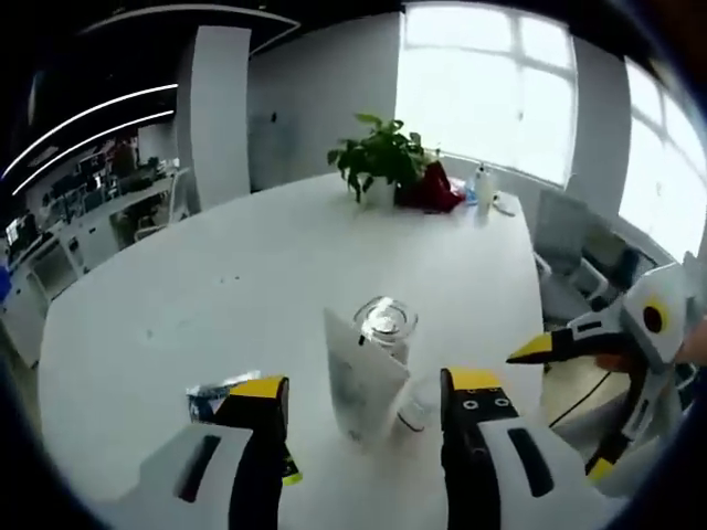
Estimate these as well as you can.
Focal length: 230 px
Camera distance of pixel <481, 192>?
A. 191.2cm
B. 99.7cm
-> B
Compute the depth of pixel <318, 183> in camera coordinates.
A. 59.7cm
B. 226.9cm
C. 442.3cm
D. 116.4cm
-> D
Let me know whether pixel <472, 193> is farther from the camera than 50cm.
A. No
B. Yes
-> B
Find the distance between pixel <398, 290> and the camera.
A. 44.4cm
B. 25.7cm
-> A
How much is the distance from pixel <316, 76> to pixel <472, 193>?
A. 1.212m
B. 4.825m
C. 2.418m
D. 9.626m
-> C
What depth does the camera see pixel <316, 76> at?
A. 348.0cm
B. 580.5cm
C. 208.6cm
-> C
